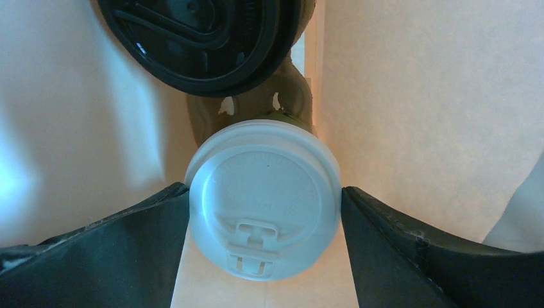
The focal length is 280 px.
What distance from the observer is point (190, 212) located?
0.463 feet

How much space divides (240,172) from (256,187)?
1.1 cm

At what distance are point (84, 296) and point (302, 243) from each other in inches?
3.94

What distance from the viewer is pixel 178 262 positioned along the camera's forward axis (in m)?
0.125

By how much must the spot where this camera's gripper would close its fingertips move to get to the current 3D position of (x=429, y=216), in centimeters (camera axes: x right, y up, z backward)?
(14.0, -3.6, -8.8)

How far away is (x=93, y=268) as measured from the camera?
65 mm

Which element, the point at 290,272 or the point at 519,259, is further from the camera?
the point at 290,272

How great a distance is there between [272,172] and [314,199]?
0.024 metres

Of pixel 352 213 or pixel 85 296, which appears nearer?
pixel 85 296

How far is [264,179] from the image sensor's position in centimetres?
13.7

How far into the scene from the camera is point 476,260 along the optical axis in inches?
1.97

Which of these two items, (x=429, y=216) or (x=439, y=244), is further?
(x=429, y=216)

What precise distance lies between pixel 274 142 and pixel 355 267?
6.5cm

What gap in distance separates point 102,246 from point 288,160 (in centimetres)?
8.4

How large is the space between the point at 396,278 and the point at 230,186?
3.29 inches

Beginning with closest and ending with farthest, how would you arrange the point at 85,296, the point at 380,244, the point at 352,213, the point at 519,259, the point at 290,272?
the point at 519,259
the point at 85,296
the point at 380,244
the point at 352,213
the point at 290,272

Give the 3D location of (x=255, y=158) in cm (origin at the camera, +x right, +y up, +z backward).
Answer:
(-0.7, -0.3, -13.4)

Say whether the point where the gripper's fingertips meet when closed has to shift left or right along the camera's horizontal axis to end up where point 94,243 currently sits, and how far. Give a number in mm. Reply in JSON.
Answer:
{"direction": "left", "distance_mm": 41}

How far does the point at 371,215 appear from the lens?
3.99 inches

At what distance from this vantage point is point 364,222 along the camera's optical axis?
10.8 cm

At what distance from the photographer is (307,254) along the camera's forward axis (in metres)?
0.144

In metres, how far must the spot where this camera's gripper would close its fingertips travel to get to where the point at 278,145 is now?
0.030

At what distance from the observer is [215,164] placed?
0.442 ft

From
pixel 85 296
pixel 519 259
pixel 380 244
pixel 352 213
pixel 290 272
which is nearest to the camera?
pixel 519 259

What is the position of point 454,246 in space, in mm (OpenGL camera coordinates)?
(44, -22, -65)

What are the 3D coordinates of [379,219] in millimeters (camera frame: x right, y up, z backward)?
(37, -22, -94)

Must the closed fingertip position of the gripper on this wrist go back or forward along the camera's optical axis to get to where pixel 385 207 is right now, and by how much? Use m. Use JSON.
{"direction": "back", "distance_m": 0.045}
